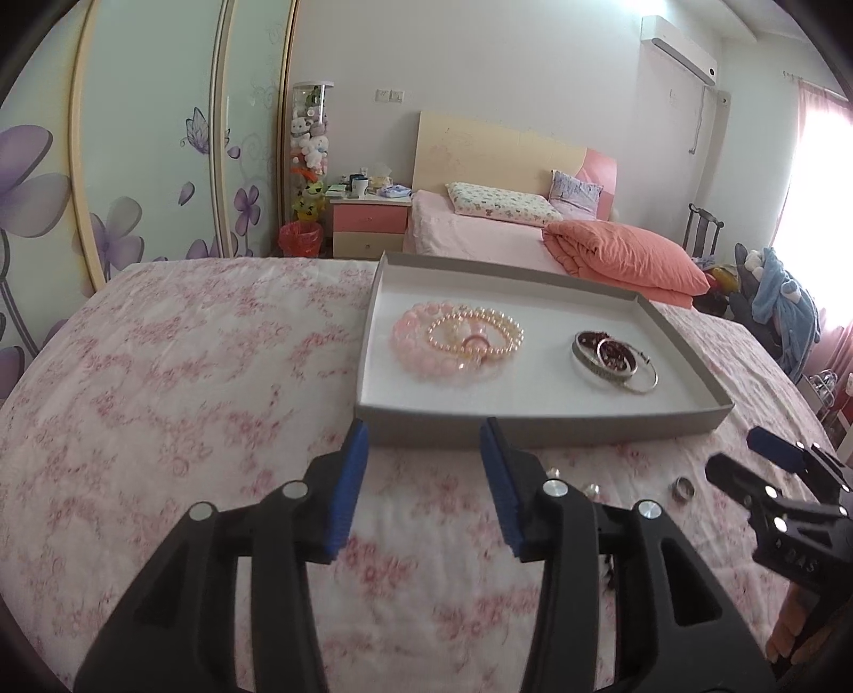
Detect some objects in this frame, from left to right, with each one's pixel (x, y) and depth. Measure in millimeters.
- red trash bin: [297, 238]; 1671 mm
- pink nightstand: [368, 227]; 1789 mm
- floral pillow: [471, 200]; 1623 mm
- pearl bracelet: [477, 346]; 242 mm
- gray shallow tray: [542, 397]; 231 mm
- floral pillow: [584, 196]; 1874 mm
- pink folded quilt: [646, 263]; 1035 mm
- silver ring: [683, 490]; 167 mm

